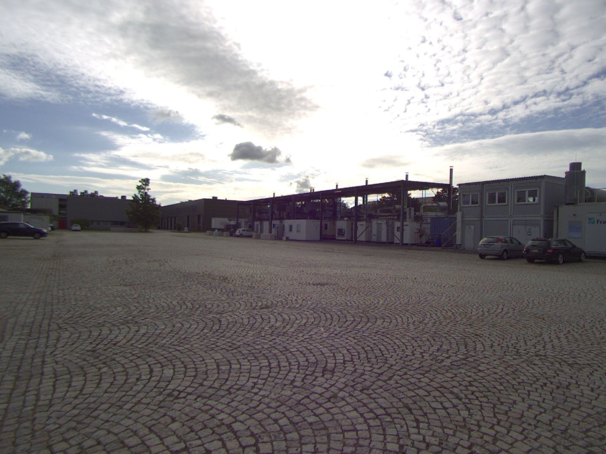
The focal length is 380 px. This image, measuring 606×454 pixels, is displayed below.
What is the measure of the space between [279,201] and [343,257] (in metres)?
51.2

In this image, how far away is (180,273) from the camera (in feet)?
36.6

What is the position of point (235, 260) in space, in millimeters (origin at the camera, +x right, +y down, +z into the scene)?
(-2761, 1325, 15490)

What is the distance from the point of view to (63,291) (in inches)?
309

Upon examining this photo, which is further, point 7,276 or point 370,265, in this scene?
point 370,265

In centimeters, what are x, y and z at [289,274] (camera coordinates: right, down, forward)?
(-41, 137, 1136)

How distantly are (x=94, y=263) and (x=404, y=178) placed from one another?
34.3 m

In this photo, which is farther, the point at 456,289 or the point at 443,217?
the point at 443,217

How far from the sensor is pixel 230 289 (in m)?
8.61

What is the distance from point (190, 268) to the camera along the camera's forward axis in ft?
40.8

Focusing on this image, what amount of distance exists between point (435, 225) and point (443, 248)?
8313 mm

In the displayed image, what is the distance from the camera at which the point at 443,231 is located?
3886cm

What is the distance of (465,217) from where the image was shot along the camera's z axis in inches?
1331

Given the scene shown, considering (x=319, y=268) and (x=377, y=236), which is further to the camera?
(x=377, y=236)

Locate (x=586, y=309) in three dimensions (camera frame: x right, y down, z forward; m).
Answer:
(5.40, 1.52, 7.14)

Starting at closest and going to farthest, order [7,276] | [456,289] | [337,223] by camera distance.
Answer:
[456,289] < [7,276] < [337,223]

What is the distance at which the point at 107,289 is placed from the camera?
818 centimetres

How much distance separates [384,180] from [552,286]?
34.3 metres

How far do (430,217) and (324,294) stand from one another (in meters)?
34.9

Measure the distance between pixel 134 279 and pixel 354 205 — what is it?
131 ft

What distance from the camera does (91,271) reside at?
11.7 m

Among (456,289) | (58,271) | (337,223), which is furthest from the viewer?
(337,223)

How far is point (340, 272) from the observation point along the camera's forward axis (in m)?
12.0
